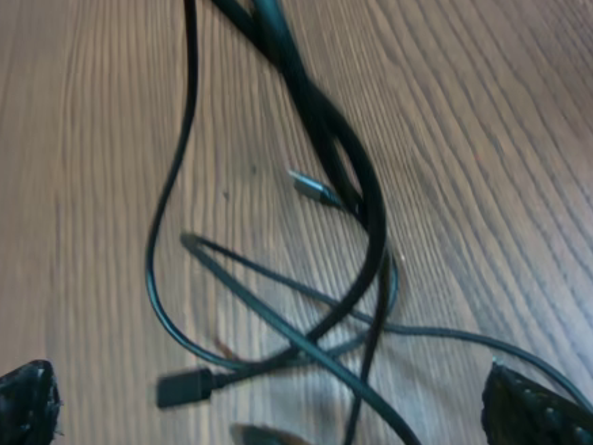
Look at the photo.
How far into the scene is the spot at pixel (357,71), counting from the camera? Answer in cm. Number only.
31.0
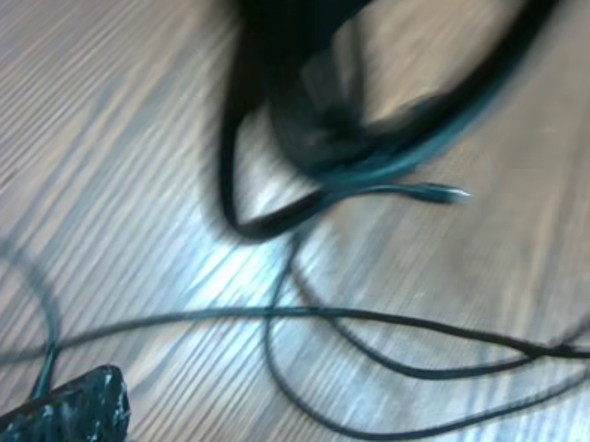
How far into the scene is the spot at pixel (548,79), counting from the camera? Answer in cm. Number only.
33.9
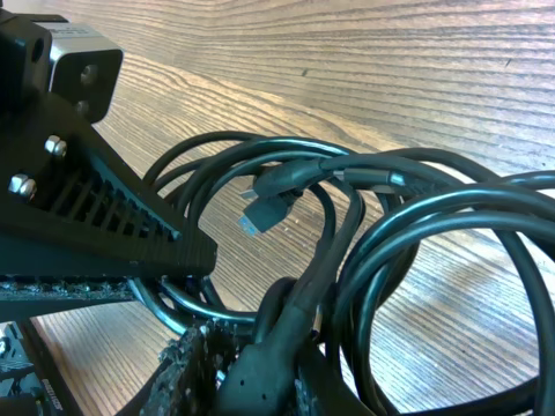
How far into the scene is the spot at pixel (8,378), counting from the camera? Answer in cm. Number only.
36.9
